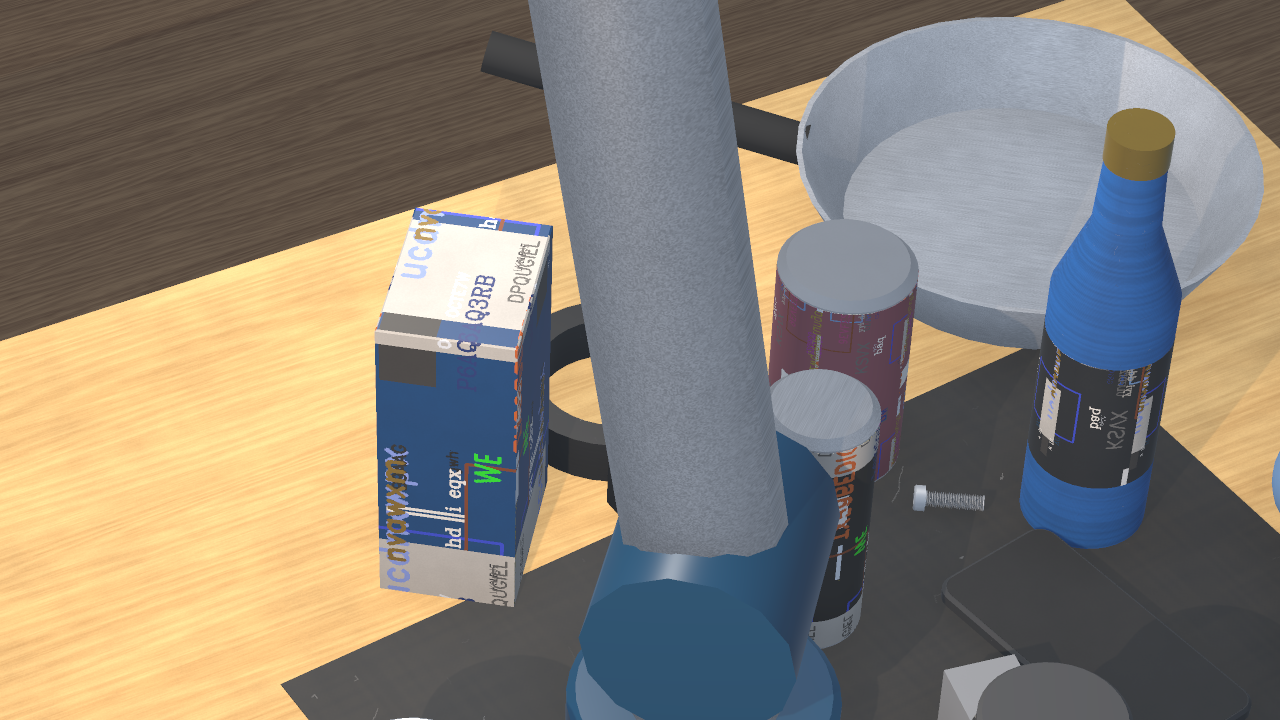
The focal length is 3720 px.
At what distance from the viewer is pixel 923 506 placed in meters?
1.772

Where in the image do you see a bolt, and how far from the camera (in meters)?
(945,500), 1.773 meters

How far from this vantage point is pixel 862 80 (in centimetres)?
196.8

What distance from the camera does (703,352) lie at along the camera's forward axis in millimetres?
1469

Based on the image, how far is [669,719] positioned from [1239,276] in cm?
48.5

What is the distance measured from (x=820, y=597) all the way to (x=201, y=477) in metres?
0.312

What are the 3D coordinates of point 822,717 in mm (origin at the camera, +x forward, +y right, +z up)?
(1633, 80, -157)

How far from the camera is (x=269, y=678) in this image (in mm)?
1687

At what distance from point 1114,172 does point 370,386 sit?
0.406m

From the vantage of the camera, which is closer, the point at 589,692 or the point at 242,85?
the point at 589,692

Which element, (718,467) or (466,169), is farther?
(466,169)

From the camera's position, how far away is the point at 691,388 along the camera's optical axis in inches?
58.21

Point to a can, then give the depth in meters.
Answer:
[848, 314], 1.706 meters

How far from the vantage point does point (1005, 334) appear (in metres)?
1.852

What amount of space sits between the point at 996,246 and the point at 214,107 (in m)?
1.330

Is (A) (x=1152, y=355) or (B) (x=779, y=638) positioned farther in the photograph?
(A) (x=1152, y=355)

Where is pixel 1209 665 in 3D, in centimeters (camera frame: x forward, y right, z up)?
(170.0, 26.0, -14.0)

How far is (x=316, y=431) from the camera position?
1.807 m

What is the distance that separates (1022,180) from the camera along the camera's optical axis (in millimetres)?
1959
